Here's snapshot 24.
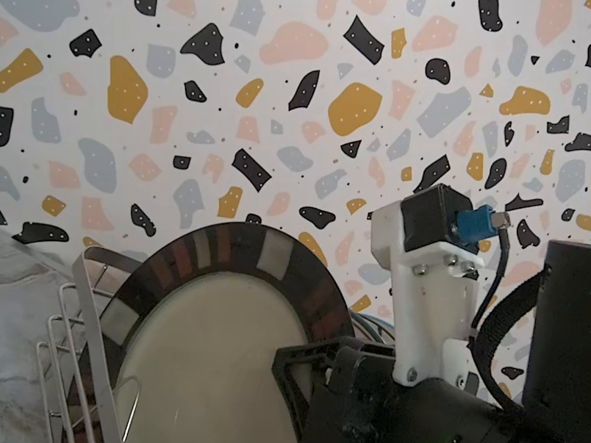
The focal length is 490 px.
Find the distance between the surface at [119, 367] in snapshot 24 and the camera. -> roughly 14.0 in
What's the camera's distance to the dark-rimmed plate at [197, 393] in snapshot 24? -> roughly 13.3 in
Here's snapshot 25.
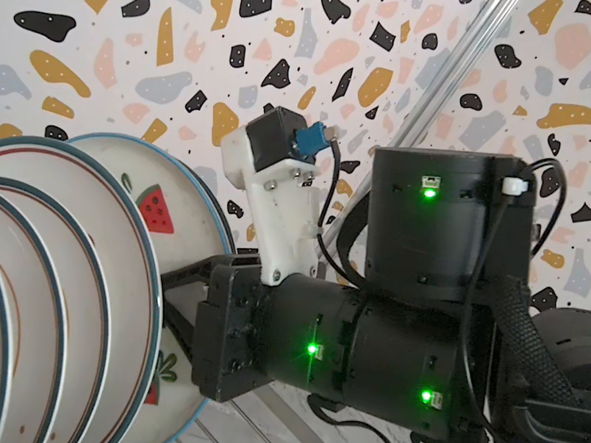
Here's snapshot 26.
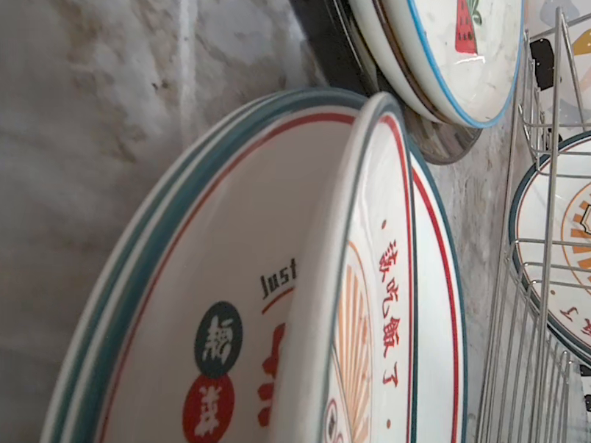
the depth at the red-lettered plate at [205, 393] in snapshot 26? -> roughly 4.9 in
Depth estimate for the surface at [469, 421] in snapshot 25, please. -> roughly 8.6 in
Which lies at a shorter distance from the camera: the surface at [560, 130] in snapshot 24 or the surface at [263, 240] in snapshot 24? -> the surface at [263, 240] in snapshot 24
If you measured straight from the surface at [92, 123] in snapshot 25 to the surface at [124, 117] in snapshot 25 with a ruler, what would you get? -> roughly 1.4 in
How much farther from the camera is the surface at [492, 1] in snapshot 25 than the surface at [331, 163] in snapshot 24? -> 6.9 in
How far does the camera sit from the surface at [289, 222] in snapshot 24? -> roughly 24.8 in
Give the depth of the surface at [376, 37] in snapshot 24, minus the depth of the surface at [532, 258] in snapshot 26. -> 7.6 in
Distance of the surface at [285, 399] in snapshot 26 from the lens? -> roughly 3.0 in
